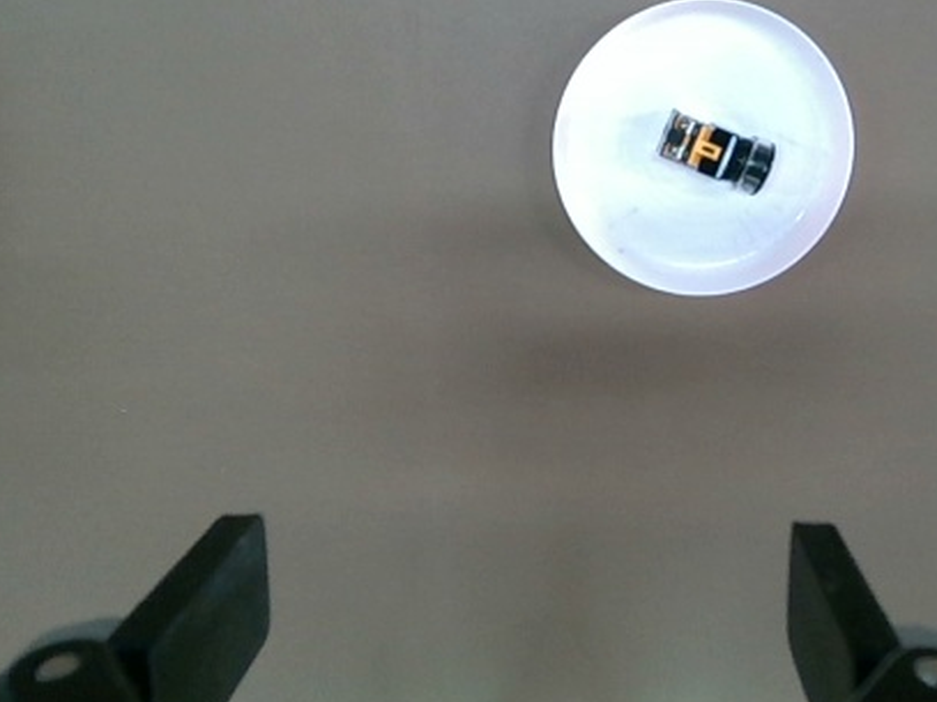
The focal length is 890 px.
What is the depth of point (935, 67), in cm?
55.8
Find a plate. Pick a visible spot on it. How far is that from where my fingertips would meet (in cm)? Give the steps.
Where the fingertips would meet: at (536, 544), depth ≈ 16.4 cm
Plate: at (724, 65), depth ≈ 55.8 cm
Forward = object depth − fingertip depth = 55.8 − 16.4 = 39.4 cm
Right of the fingertips ≈ 9.1 cm
Down from the fingertips ≈ -15.7 cm
Distance = √(forward² + right² + down²) = √(39.4² + 9.1² + (-15.7)²) = 43.4 cm
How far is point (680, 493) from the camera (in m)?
0.62
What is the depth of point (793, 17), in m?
0.55
